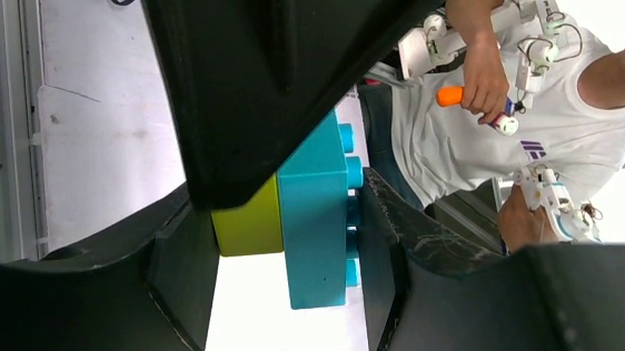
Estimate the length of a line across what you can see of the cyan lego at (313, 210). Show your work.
Actual size ~ 2.2 cm
Endpoints: (280, 213), (355, 207)
Size in the image = sqrt((355 - 280)**2 + (213 - 207)**2) = 75 px
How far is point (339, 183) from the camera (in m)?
0.12
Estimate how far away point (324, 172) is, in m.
0.12
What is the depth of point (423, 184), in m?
1.20
